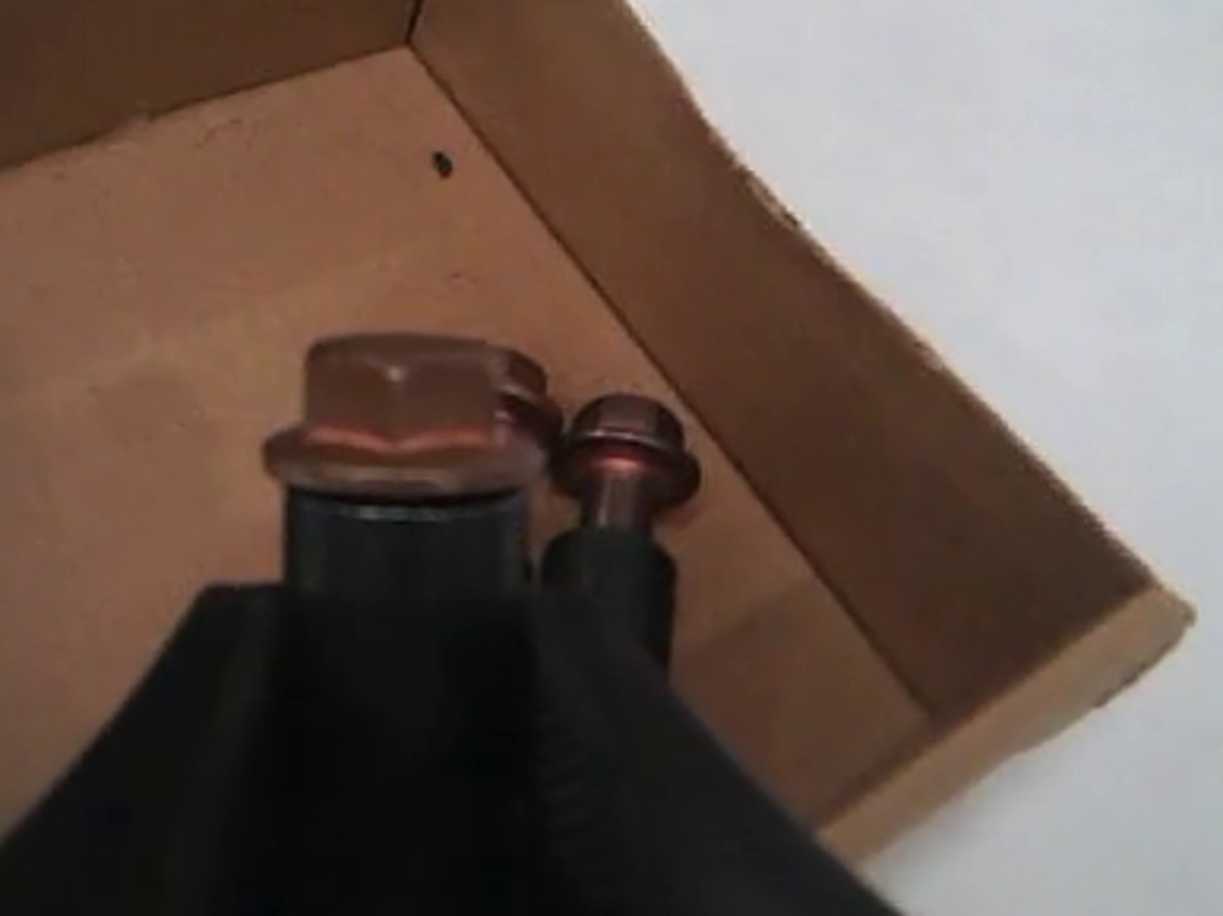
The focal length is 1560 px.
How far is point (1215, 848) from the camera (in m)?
0.214
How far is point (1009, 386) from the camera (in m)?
0.254
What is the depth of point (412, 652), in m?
0.104
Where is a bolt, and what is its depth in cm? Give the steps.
Location: (627, 465)
Edges: (587, 404), (659, 516)
Span in pixels = √((659 - 587)² + (516 - 404)²) = 133 px
Physical span ≈ 1.8 cm
Distance from the camera = focal length · physical span / span in pixels = 1560 · 1.8 / 133 = 21.1 cm
